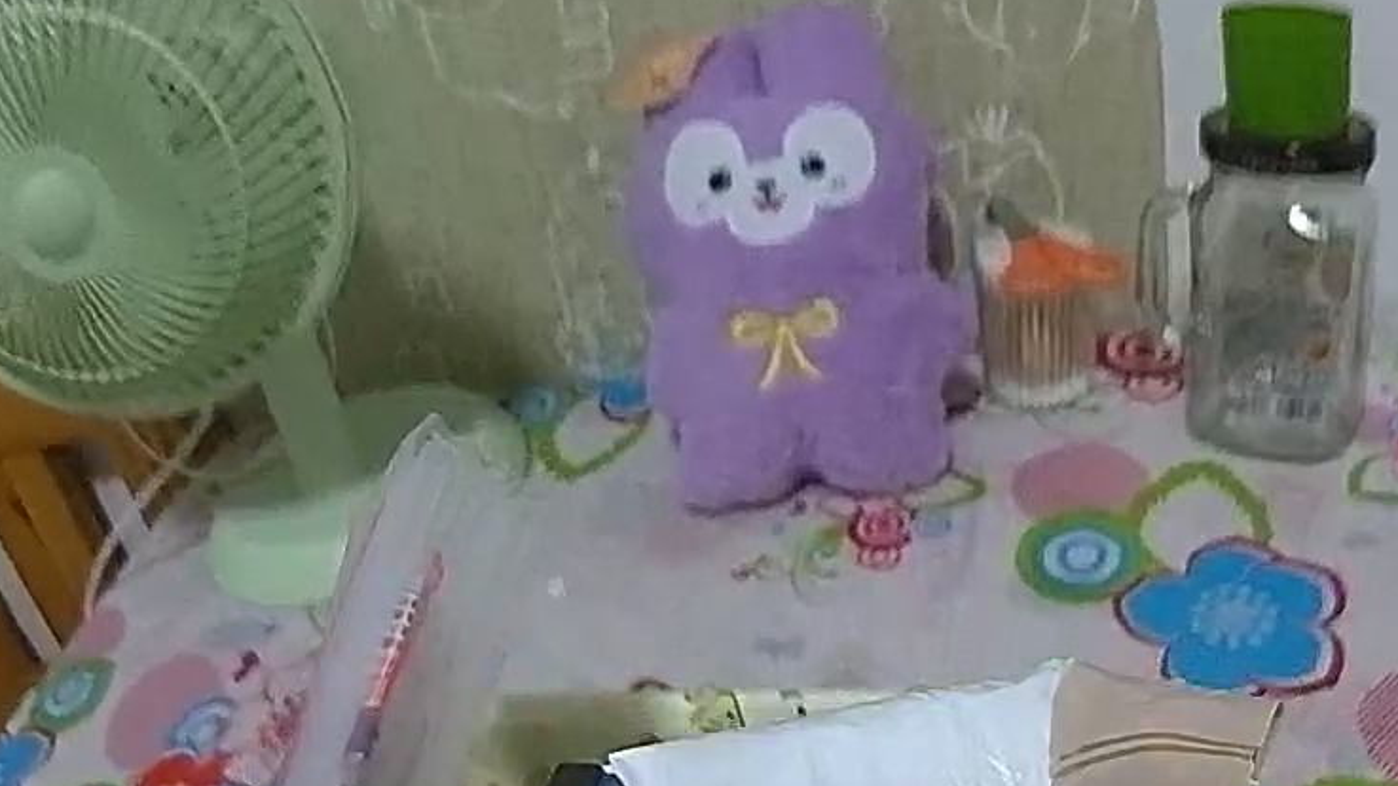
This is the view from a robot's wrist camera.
> If this shot were displayed unmirrored, unlike a selfie preview, is the purple plush toy on the right or left of the green desk fan?
right
> Were this image turned on its side clockwise, would the green desk fan be shown below or above the purple plush toy?
above
